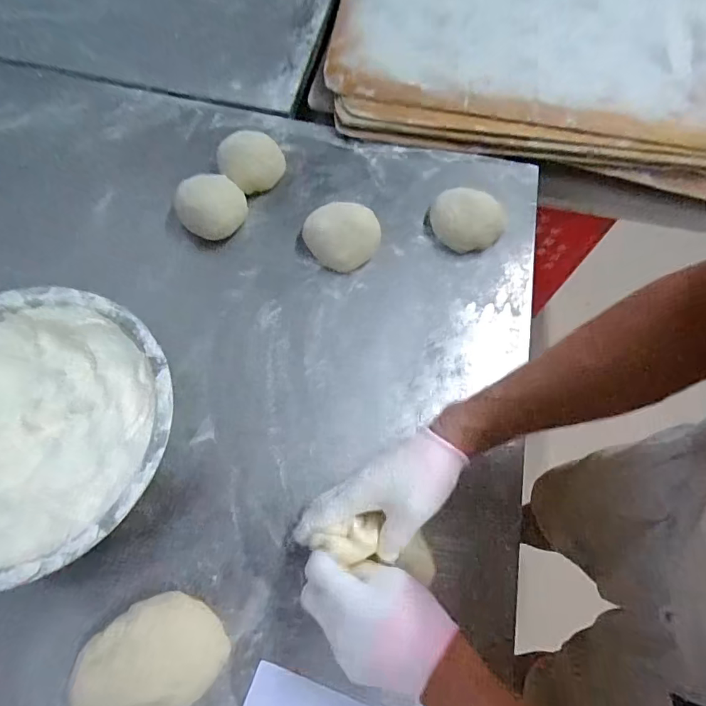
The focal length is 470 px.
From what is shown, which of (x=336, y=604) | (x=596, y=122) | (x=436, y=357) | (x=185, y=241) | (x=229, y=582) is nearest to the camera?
(x=336, y=604)

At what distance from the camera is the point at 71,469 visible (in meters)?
0.473

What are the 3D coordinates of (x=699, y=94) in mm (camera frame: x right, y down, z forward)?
(606, -451, 828)

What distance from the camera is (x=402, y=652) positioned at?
382mm

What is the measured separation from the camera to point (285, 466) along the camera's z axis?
531 mm

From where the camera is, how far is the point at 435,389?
57.7 centimetres

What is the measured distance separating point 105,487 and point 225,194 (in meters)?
0.410

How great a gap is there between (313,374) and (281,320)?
0.085m

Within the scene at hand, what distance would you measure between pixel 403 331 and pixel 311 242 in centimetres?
17.2

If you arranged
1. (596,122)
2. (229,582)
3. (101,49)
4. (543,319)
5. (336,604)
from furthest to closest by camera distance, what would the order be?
(543,319) → (101,49) → (596,122) → (229,582) → (336,604)

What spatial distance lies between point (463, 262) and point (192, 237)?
37.5 cm

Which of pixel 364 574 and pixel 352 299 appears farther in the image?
pixel 352 299

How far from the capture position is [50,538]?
43.2 centimetres

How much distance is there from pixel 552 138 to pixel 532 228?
15.4 cm

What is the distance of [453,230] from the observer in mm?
647

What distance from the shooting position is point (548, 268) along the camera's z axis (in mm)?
1131

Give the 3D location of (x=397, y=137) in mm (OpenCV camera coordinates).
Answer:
(69, -335, 735)

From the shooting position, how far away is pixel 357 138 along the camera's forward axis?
74.5 centimetres

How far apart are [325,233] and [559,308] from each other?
2.757ft

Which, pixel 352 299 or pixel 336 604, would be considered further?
pixel 352 299

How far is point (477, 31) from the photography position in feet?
2.603

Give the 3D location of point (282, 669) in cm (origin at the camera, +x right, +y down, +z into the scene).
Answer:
(-6.7, 30.3, 45.3)
